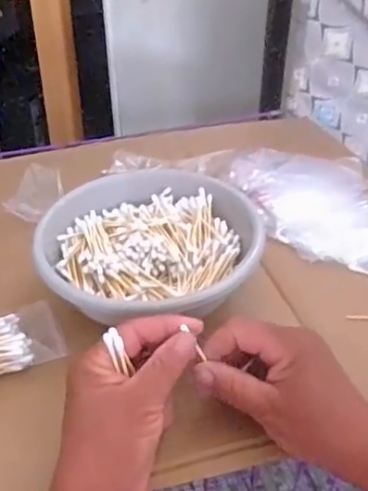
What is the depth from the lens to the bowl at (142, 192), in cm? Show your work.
Edges: (31, 253), (266, 234)
Actual size across the line of sight ~ 21.4 cm
Apparent size = sqrt((266 - 31)**2 + (253 - 234)**2) = 236 px
Focal length ~ 540 px
Distance from the camera = focal length * actual size / apparent size = 540 * 21.4 / 236 = 49.0 cm
